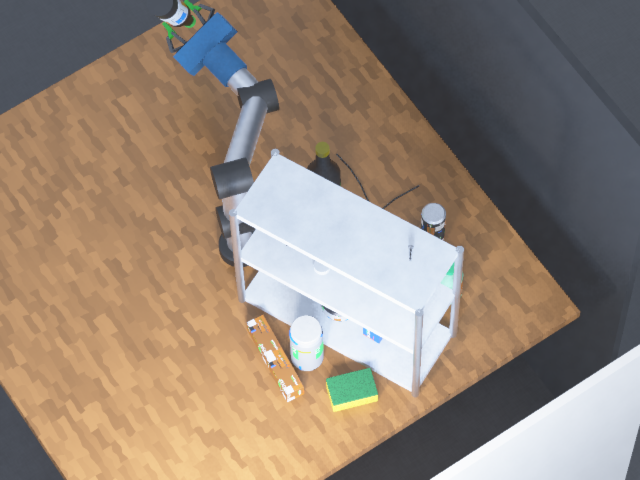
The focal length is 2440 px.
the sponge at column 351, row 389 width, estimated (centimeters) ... 10
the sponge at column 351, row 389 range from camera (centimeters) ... 523
